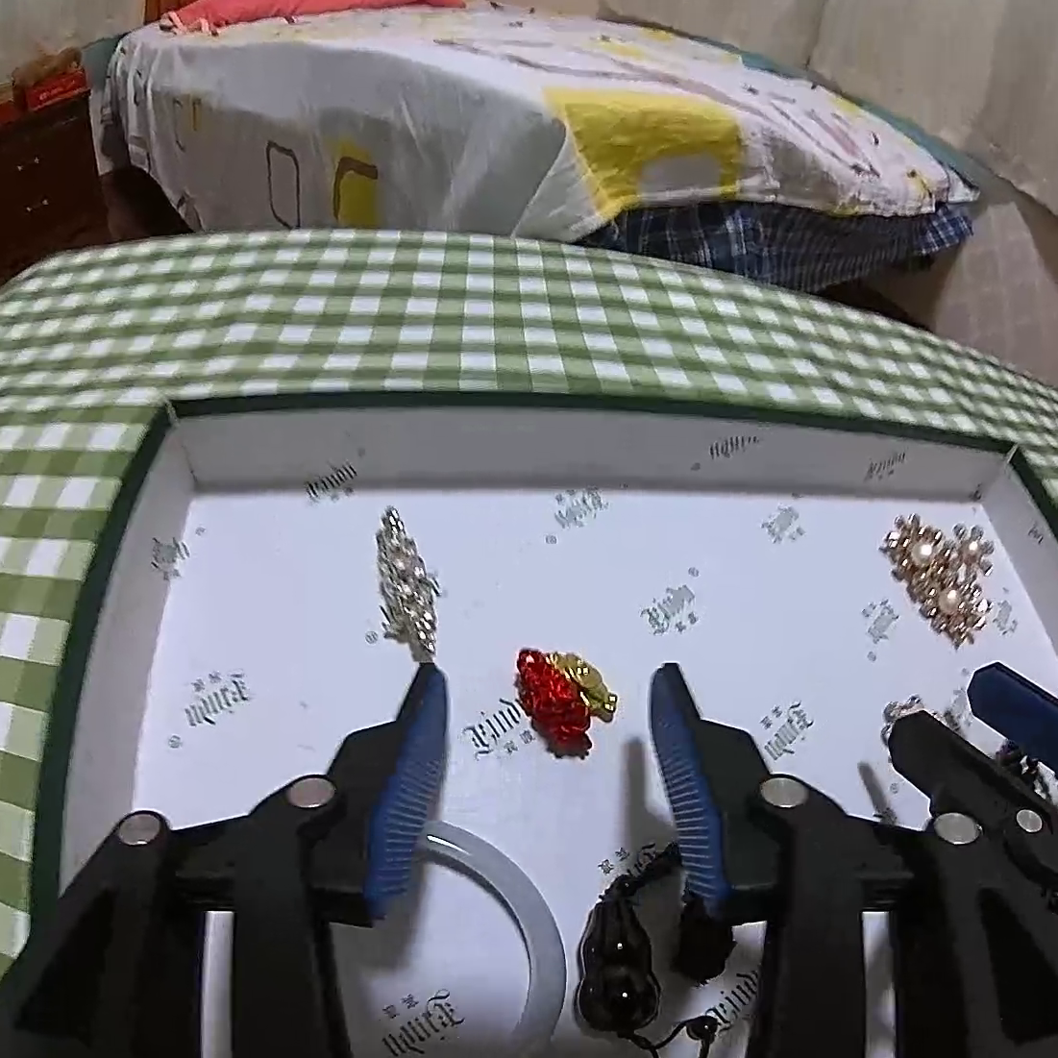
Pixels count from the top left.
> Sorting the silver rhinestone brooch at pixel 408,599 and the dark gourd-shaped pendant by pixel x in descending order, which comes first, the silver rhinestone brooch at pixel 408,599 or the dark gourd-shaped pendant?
The dark gourd-shaped pendant
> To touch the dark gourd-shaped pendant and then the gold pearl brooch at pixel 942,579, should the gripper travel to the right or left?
Right
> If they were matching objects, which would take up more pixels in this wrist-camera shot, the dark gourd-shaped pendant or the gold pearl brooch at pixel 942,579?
The dark gourd-shaped pendant
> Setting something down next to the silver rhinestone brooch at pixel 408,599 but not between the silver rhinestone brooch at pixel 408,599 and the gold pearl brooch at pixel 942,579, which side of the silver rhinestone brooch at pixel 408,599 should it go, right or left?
Left
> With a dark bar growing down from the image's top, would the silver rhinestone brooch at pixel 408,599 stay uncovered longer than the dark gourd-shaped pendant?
No
